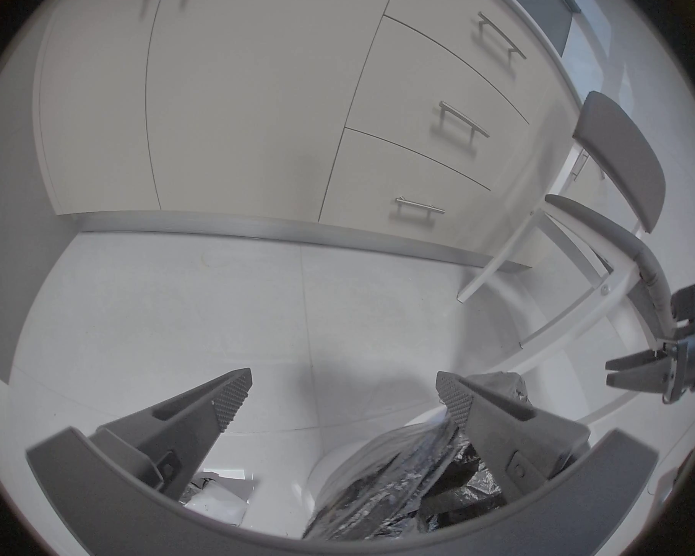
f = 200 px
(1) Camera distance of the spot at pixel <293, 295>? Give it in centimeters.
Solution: About 43.8 cm
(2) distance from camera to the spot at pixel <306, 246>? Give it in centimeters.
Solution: About 56.2 cm
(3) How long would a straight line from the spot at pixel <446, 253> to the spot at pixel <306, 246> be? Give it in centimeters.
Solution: About 54.0 cm
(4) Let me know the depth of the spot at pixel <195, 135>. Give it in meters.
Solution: About 0.246 m
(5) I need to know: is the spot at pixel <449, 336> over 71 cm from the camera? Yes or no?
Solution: No
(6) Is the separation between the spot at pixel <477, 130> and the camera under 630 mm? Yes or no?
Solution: Yes
